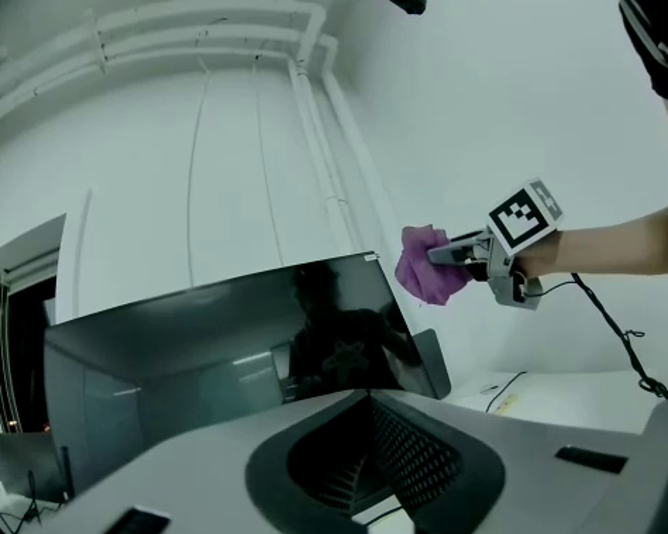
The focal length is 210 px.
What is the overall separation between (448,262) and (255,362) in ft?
1.035

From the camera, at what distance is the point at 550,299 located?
44.4 cm

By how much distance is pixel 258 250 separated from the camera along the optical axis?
2.481ft

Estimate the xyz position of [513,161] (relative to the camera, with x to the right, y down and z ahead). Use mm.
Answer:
(581, -376, 524)

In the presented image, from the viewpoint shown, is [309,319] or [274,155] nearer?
[309,319]

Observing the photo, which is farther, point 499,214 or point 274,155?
point 274,155

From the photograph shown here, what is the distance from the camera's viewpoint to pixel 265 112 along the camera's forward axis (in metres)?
1.020

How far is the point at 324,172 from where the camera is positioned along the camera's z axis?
837 mm

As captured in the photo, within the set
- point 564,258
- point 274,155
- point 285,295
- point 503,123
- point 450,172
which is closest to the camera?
point 564,258

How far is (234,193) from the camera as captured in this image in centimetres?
81.1

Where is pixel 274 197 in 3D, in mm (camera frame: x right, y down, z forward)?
(-242, -275, 846)

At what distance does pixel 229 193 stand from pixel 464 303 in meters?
1.024

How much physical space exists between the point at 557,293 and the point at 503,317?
0.207 metres

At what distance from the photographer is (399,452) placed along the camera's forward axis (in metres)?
0.069

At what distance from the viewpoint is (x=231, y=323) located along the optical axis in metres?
0.288

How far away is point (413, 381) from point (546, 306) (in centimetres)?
56.5

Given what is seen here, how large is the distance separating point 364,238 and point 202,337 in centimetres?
71.6

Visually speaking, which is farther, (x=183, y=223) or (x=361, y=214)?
(x=361, y=214)

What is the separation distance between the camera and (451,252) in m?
0.285

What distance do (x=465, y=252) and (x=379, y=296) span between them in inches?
6.03

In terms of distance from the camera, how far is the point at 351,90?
1.309 metres

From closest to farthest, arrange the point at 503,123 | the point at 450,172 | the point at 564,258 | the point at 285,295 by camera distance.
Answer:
1. the point at 564,258
2. the point at 285,295
3. the point at 503,123
4. the point at 450,172

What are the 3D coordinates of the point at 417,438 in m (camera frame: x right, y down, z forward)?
(0.029, 0.065, 0.061)
